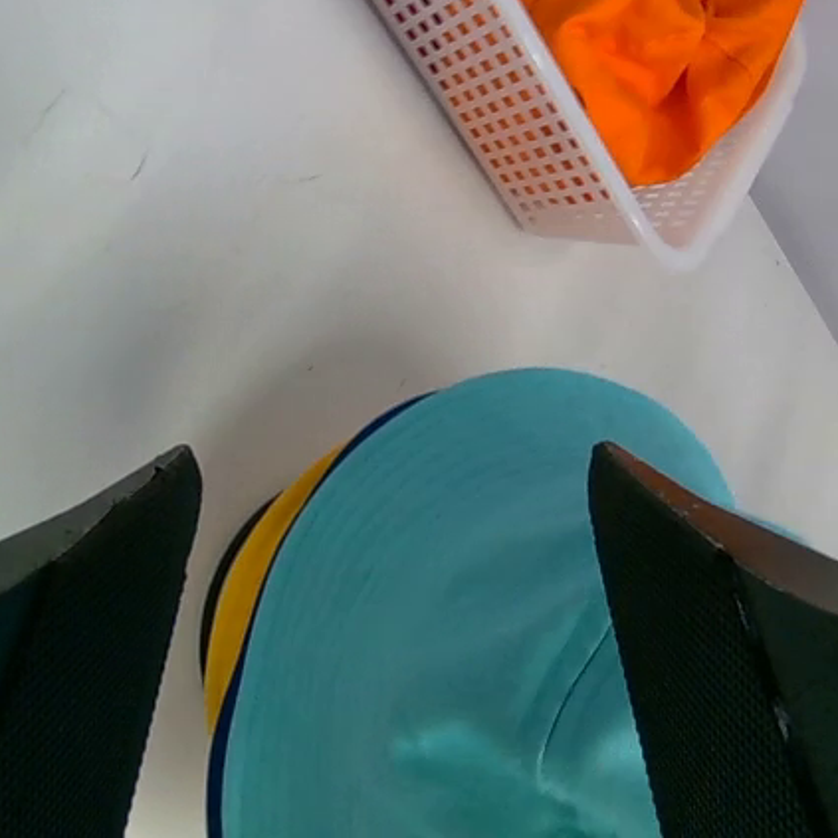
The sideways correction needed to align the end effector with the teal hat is 0.4 inches right.
